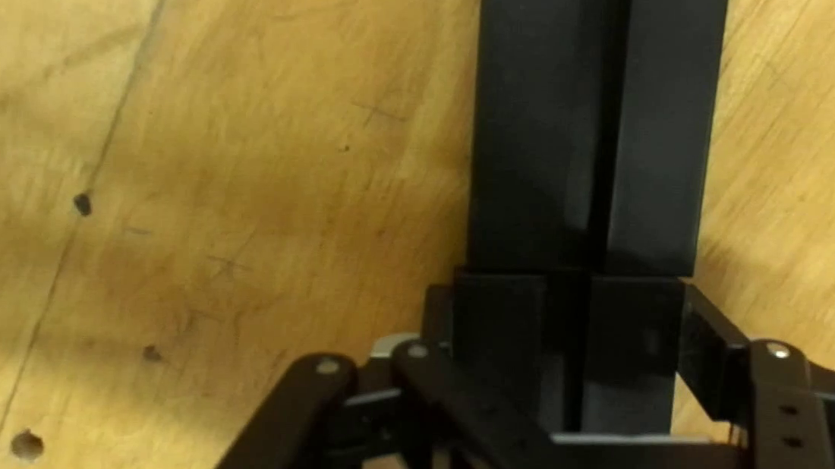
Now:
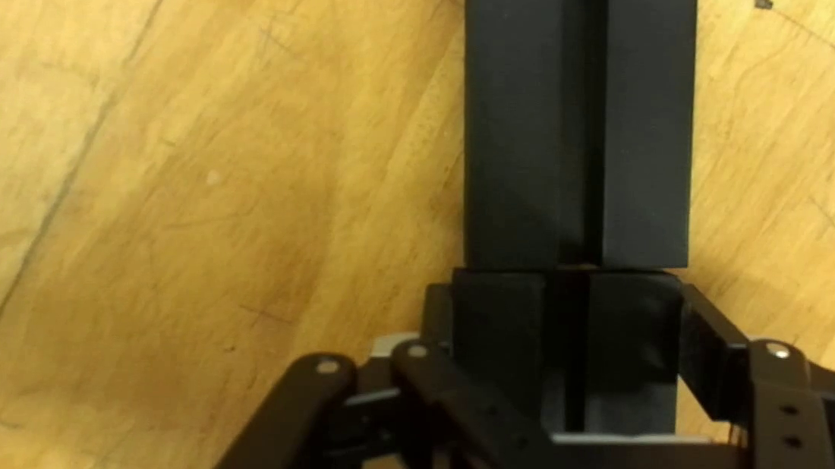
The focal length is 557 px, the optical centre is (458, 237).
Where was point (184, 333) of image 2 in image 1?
[299, 133]
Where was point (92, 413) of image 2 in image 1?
[215, 219]
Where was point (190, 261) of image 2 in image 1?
[299, 56]
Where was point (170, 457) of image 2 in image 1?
[292, 261]
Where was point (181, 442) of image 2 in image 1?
[303, 246]
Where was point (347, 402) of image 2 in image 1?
on the gripper
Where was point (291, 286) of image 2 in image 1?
[403, 80]
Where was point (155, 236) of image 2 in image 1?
[263, 30]
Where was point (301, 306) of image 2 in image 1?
[414, 102]
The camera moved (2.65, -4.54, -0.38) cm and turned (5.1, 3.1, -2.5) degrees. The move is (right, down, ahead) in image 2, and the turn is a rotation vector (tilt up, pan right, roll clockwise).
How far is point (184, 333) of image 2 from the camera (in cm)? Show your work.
Same point in image 1: (299, 133)
Lens distortion: small
Corrected for the turn = (299, 133) rotated by (-5.1, -3.1, 2.5) degrees = (272, 175)
Shift in y = 175 - 333 = -158 px
Pixels from centre = 175 - 237 = -62 px
Depth = (focal length × move down - pixels from centre × move ahead) / shift = (557 × (-4.54) - (-62) × (-0.38)) / (-158) = (-2528.78 - 23.56) / (-158) = -2552.34 / (-158) = 16.2 cm
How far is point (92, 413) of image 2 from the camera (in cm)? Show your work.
Same point in image 1: (215, 219)
Lens distortion: small
Corrected for the turn = (215, 219) rotated by (-5.1, -3.1, 2.5) degrees = (178, 257)
Shift in y = 257 - 413 = -156 px
Pixels from centre = 257 - 237 = 20 px
Depth = (focal length × move down - pixels from centre × move ahead) / shift = (557 × (-4.54) - 20 × (-0.38)) / (-156) = (-2528.78 - (-7.6)) / (-156) = -2521.18 / (-156) = 16.2 cm
